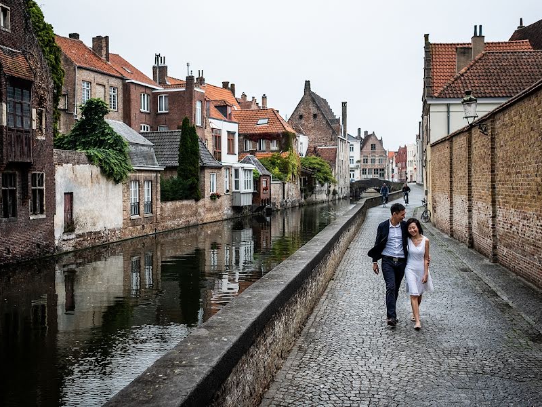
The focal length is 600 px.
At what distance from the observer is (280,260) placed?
19504mm

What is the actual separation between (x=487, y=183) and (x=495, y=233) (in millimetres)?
1479

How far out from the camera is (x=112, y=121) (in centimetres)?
3030

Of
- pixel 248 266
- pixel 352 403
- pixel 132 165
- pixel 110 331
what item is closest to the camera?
pixel 352 403

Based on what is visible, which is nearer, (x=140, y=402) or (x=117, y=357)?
(x=140, y=402)

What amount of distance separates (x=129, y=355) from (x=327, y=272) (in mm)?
4831

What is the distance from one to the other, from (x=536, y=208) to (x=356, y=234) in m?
13.5

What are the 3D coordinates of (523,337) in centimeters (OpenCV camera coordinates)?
(315, 167, 757)

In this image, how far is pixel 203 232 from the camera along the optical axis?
103 feet

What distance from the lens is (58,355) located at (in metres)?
8.79

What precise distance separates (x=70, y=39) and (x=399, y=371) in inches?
1698

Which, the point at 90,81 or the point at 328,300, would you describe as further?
the point at 90,81

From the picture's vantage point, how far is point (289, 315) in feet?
24.3

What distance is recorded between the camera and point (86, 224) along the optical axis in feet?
78.0

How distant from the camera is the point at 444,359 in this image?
6672 millimetres

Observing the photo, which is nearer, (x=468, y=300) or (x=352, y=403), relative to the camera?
(x=352, y=403)

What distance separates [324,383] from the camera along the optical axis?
5.94 m

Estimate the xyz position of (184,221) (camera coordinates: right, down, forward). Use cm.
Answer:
(-488, 101, 3411)

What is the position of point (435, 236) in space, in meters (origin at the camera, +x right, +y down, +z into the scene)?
(6.03, 1.21, 22.27)

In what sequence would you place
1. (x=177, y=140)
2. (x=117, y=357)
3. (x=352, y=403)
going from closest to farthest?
(x=352, y=403) → (x=117, y=357) → (x=177, y=140)

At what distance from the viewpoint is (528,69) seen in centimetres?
2732

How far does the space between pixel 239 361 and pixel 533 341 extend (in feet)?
14.1

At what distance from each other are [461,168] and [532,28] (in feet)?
103
